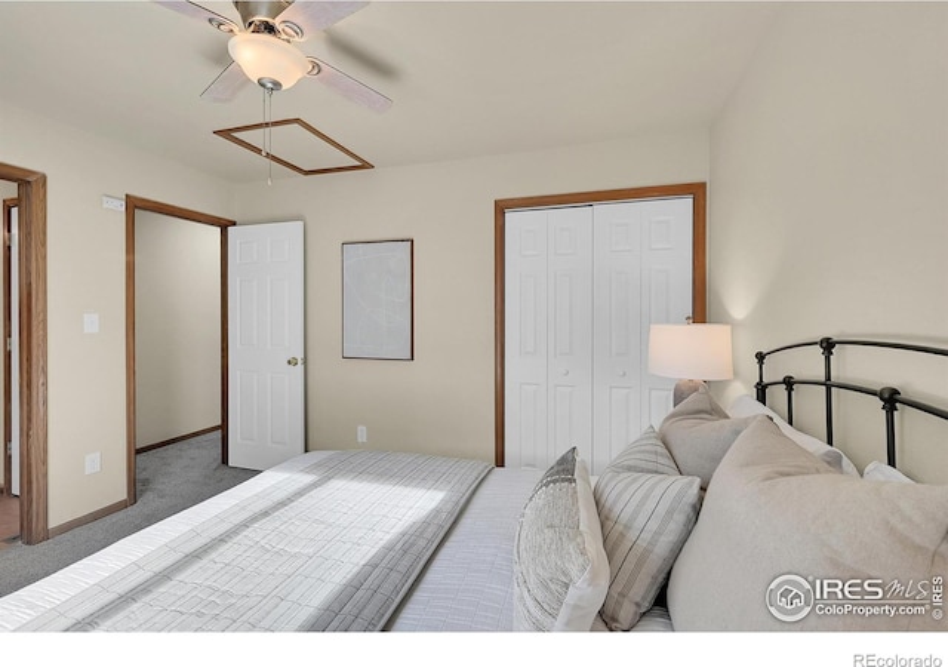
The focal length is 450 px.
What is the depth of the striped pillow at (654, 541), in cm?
94.6
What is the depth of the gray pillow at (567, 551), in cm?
86.8
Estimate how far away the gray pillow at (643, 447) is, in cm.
126.9
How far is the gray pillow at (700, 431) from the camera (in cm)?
122.3
